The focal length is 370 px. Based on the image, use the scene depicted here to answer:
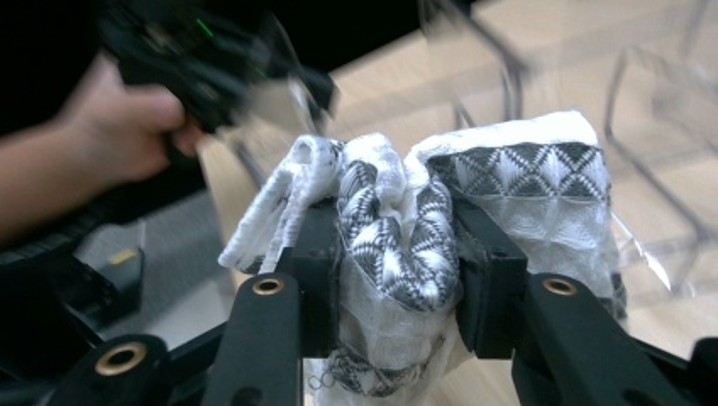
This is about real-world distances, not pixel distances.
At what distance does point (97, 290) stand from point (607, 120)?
1482 mm

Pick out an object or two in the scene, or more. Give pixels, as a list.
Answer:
- patterned cloth (407, 244)
- clear rack (593, 76)

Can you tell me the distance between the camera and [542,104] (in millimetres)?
322

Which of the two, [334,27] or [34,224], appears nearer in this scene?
[34,224]

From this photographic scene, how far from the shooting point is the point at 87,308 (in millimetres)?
1235

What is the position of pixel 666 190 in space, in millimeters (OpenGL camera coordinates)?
(187, 7, -222)

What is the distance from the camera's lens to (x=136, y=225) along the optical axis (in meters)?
1.574

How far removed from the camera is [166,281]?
1266mm

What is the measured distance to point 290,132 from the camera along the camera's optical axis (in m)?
0.229

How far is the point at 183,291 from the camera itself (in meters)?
1.208

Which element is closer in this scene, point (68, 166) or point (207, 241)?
point (68, 166)

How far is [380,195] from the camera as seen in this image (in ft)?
0.255

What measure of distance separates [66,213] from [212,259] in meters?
1.046

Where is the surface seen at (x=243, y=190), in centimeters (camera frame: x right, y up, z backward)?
(-11.1, 1.2, -35.4)

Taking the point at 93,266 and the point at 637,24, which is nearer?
the point at 637,24

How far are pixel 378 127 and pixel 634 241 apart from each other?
0.766ft

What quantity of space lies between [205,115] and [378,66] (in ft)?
1.036

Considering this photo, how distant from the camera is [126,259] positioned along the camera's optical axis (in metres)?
1.394
